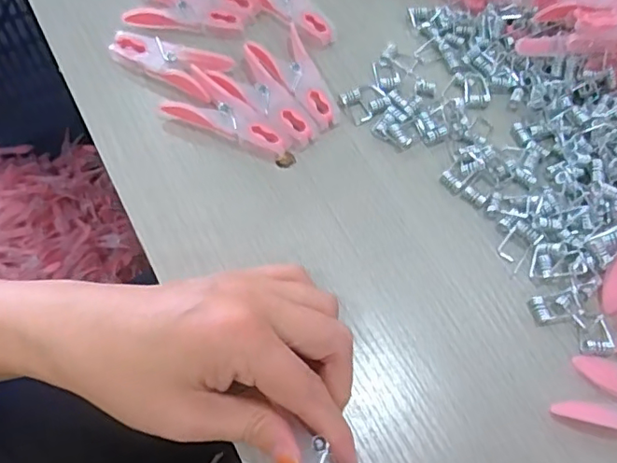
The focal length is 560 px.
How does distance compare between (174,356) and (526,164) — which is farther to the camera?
(526,164)

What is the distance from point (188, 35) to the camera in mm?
374

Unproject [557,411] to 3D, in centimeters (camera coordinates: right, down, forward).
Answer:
(11.9, 8.6, 26.9)

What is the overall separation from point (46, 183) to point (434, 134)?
86.9 cm

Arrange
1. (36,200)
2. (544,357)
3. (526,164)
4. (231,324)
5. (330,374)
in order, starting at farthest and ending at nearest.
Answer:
1. (36,200)
2. (526,164)
3. (544,357)
4. (330,374)
5. (231,324)

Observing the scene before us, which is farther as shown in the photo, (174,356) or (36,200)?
(36,200)

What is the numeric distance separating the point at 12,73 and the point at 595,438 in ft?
3.643

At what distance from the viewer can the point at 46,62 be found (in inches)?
41.60

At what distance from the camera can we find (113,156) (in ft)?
1.124

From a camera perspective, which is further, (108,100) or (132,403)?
(108,100)

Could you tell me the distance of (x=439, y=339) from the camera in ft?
0.939

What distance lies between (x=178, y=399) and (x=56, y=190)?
0.884 m

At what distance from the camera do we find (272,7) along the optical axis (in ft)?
1.245

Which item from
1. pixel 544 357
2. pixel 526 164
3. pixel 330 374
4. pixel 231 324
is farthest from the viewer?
pixel 526 164

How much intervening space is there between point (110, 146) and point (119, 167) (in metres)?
0.020

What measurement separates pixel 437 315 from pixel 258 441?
0.368 ft

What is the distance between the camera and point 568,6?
13.82 inches

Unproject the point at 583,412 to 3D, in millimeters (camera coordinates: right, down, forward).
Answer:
(130, 86, 267)

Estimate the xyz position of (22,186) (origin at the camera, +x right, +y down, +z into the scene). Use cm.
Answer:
(-51.8, -8.2, 101.9)

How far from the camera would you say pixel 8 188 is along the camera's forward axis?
1.002 m

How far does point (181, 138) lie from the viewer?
341 mm

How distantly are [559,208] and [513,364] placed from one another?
9.3cm

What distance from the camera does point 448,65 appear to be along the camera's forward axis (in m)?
0.368
